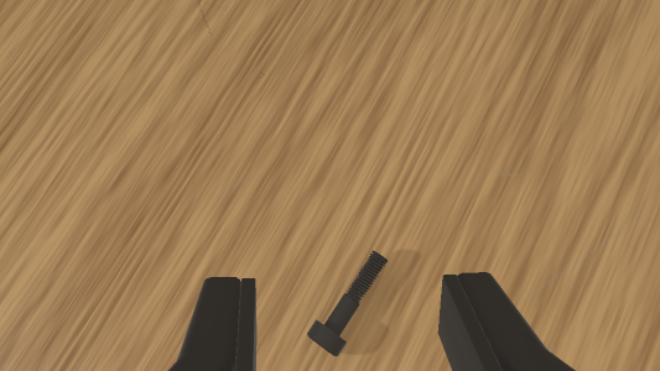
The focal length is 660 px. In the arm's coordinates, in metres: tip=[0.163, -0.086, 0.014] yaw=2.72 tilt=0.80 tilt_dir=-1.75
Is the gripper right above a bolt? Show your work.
Bolt: pixel (346, 307)
Spot straight below the gripper: (396, 355)
Gap right in the image ≈ -0.014 m
Gap up in the image ≈ 0.014 m
Image right, in the arm's axes = (cos(yaw), sin(yaw)) = (cos(2.72), sin(2.72)) = (-0.912, 0.409)
Image up, in the arm's axes = (-sin(yaw), cos(yaw)) = (-0.409, -0.912)
Move = gap right × image right + gap up × image up = -0.014 × (-0.912, 0.409) + 0.014 × (-0.409, -0.912) = (0.007, -0.018) m
Target = tip + move = (0.163, -0.086) + (0.007, -0.018) = (0.170, -0.104) m
Length of the move = √(0.007² + (-0.018)²) = 0.019 m
Lined up (within 0.02 m)? 0.019 < 0.02, so yes
